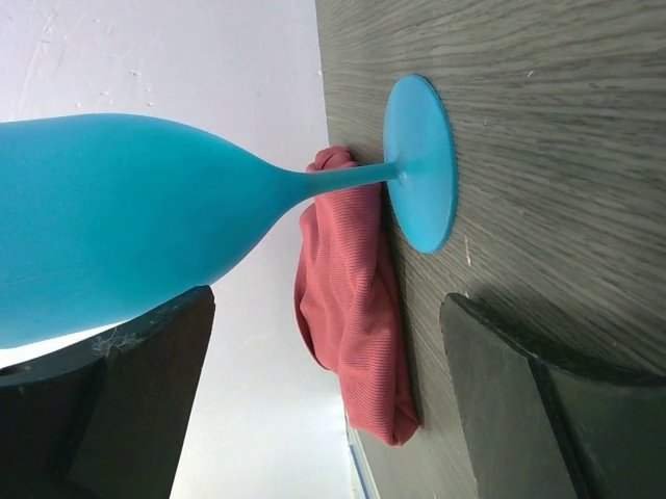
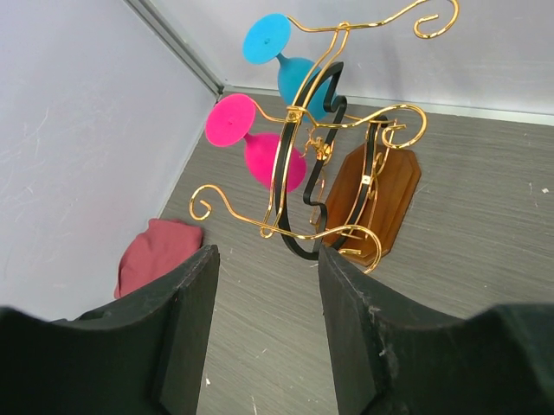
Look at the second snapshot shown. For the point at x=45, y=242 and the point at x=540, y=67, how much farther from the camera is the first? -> 23.6 centimeters
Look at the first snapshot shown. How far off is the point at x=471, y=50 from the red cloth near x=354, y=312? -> 13.8 centimeters
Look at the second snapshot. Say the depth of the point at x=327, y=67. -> 38.0 centimeters
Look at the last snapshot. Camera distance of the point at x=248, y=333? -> 61.4 centimeters
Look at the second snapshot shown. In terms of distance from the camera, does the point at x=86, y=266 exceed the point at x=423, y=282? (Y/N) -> Y
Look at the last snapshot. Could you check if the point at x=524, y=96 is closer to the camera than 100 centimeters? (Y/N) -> Y
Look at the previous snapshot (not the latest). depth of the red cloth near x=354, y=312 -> 21.8 centimeters
